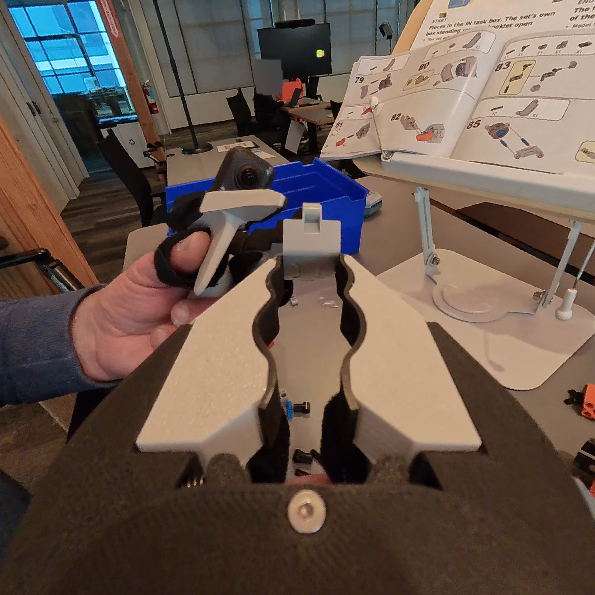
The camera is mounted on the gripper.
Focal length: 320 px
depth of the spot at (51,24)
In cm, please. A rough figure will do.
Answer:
484
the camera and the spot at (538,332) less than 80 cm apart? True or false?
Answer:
True.
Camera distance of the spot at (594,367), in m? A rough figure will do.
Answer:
0.30
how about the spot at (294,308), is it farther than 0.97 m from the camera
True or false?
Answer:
False.
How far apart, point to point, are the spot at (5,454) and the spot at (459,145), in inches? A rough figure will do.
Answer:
80
